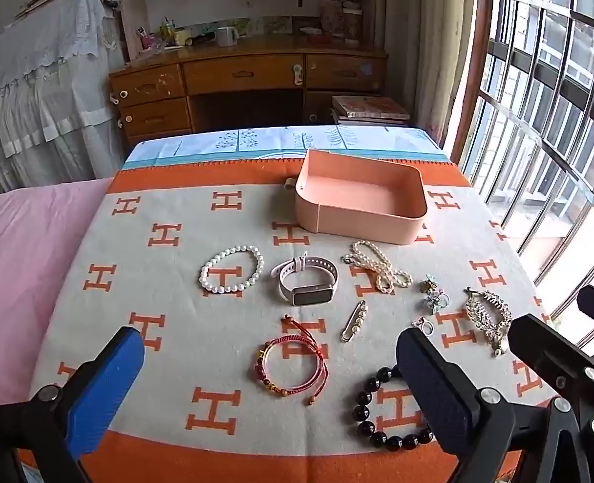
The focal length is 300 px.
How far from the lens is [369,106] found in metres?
0.975

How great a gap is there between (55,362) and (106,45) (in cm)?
142.5

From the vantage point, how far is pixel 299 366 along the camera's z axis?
0.272m

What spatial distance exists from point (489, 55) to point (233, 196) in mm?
996

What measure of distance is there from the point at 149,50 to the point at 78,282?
139.9 centimetres

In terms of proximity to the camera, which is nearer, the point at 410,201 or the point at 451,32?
the point at 410,201

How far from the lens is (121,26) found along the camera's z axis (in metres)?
1.006

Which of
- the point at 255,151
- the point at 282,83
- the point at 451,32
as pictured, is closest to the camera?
the point at 255,151

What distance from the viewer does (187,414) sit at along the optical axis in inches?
9.10

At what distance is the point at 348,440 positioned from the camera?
221mm

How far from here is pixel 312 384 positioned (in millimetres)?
253

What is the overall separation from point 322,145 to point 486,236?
1.113 feet

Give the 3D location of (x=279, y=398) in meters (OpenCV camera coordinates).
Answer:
(-0.014, 0.143, 0.249)

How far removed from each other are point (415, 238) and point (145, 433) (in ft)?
1.291

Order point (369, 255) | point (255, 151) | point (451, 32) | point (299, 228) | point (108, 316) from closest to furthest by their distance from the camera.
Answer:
point (108, 316) → point (369, 255) → point (299, 228) → point (255, 151) → point (451, 32)

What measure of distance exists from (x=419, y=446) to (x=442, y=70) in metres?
0.858

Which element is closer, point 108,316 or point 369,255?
point 108,316

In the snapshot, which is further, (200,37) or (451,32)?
(200,37)

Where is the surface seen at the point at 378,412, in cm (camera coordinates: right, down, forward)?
(7.9, 15.6, 23.9)

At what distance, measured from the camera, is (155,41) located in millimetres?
1190

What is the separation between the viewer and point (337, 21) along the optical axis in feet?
3.913

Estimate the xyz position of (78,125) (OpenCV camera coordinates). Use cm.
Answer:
(-95.7, -52.8, 100.8)

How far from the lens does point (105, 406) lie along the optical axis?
0.068 m
